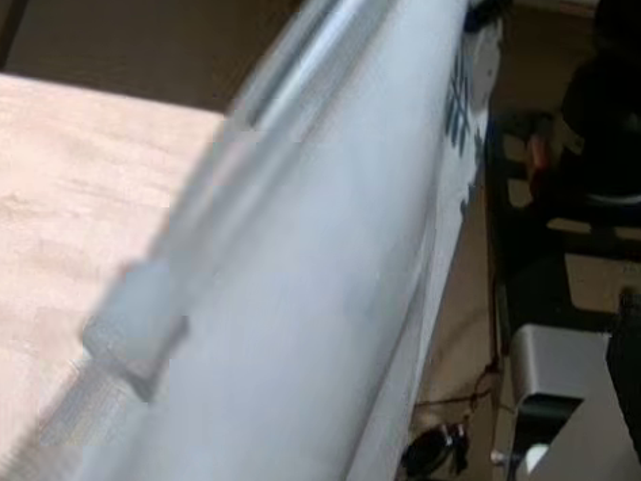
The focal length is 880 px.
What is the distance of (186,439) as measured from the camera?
0.318 ft

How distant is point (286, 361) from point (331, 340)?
0.012 metres

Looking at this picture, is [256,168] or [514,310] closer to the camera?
[256,168]

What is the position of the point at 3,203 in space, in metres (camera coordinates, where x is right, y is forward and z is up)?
(-0.137, 0.372, 0.016)

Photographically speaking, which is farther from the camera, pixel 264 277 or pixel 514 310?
pixel 514 310

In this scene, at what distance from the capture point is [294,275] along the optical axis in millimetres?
116

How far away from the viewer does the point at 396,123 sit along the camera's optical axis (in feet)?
0.470

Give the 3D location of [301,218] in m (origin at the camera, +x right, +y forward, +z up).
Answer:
(-0.003, 0.119, 0.003)

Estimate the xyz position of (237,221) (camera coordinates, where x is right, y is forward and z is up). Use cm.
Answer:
(-1.0, 11.0, 0.2)

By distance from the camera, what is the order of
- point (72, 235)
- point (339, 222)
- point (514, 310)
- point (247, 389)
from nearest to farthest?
point (247, 389), point (339, 222), point (72, 235), point (514, 310)

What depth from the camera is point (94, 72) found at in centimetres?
158.8

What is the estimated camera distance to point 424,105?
0.502ft

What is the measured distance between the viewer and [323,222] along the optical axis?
0.404 feet

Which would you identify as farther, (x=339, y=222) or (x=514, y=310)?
(x=514, y=310)

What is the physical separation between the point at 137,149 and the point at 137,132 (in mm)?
13

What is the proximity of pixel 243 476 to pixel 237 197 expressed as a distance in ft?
0.114

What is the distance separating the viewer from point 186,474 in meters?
0.096

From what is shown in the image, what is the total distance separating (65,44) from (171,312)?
1630mm

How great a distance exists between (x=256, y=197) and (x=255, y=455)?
0.107ft

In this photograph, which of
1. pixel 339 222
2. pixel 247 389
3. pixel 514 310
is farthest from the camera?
pixel 514 310

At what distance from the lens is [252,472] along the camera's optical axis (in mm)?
107

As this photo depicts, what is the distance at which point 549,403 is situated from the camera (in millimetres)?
533

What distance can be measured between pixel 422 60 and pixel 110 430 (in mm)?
89
